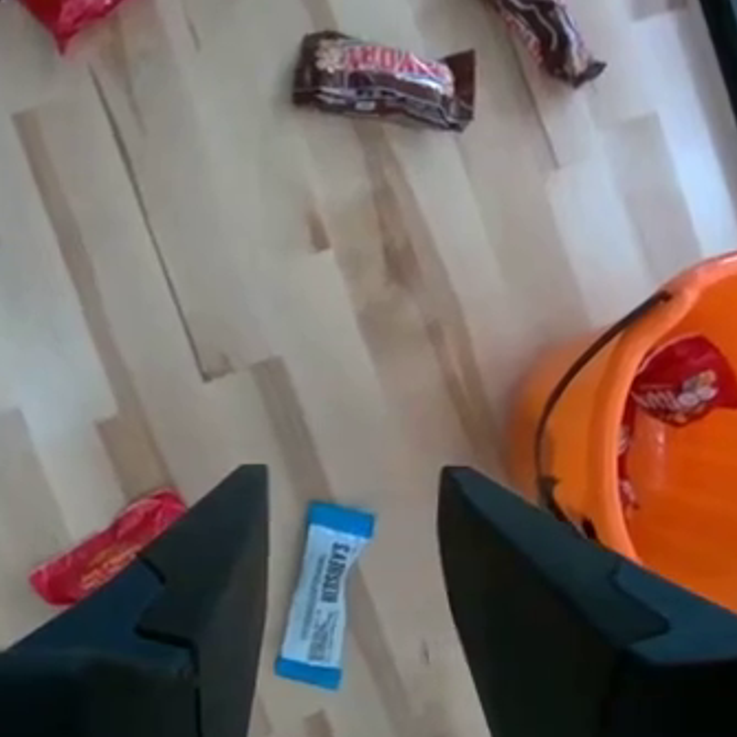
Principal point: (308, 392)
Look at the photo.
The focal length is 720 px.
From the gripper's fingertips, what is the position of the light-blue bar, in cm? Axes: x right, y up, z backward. (-0.3, -8.4, -25.2)
